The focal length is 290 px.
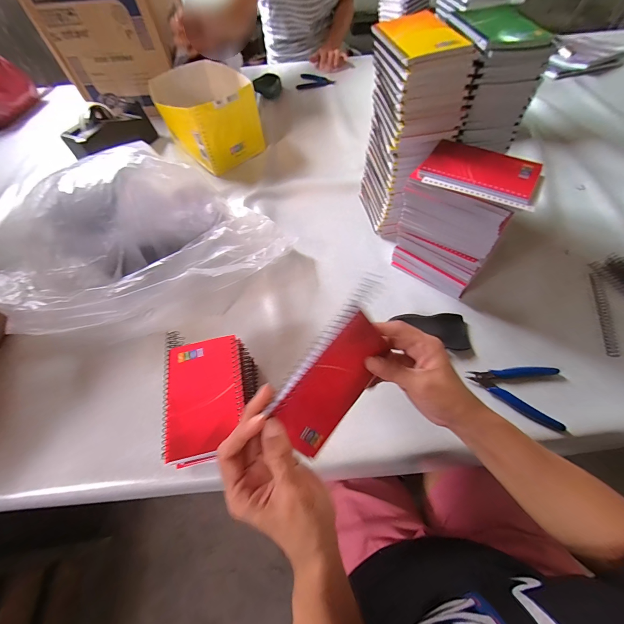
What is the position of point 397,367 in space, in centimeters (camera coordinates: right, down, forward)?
(8.4, 5.4, 28.6)

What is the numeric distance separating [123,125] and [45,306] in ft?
1.902

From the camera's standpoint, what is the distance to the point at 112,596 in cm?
90.5

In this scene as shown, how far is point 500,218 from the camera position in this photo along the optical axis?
0.352 metres

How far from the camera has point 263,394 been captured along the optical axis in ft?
0.783

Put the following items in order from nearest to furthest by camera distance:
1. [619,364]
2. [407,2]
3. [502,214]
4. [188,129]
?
[502,214], [619,364], [188,129], [407,2]

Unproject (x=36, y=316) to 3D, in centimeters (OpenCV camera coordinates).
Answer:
(-34.5, 0.5, 36.7)

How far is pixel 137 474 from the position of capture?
1.274 ft

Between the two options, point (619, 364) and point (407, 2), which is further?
point (407, 2)

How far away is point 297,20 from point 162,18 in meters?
0.501

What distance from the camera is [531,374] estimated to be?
0.407 metres

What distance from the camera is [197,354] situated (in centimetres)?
36.1

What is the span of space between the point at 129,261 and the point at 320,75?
2.985 feet

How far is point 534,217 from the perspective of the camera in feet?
1.880

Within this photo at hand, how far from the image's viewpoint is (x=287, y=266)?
54.4 cm

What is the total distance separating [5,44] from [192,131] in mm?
1167

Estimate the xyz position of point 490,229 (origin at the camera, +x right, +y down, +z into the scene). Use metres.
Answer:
(0.224, -0.104, 0.369)

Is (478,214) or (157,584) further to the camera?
(157,584)

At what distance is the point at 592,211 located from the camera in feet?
1.971

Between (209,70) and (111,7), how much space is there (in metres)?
0.226

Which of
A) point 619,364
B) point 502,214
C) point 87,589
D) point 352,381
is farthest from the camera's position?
point 87,589

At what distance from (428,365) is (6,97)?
1.313m

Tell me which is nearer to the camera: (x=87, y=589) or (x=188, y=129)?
(x=188, y=129)
